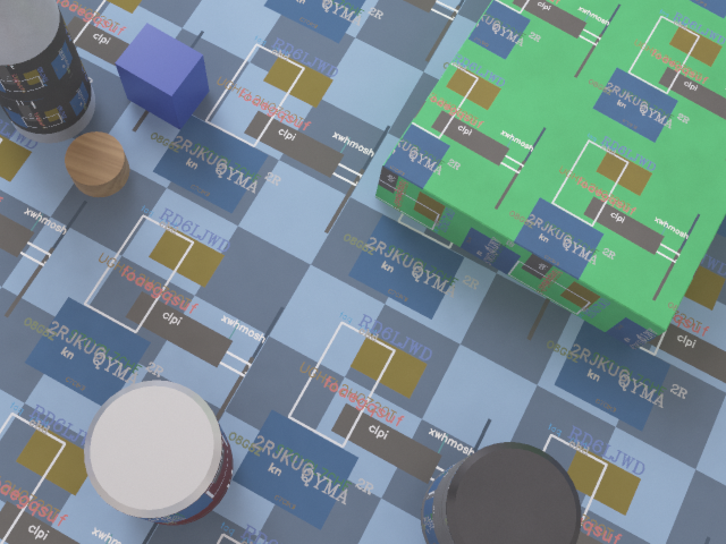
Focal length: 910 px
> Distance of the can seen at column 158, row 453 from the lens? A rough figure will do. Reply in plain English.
49 centimeters.
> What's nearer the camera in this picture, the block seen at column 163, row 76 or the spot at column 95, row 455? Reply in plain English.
It's the spot at column 95, row 455.
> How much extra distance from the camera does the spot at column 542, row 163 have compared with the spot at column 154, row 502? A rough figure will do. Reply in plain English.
Just about 14 centimeters.
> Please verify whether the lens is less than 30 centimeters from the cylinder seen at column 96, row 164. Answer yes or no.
No.
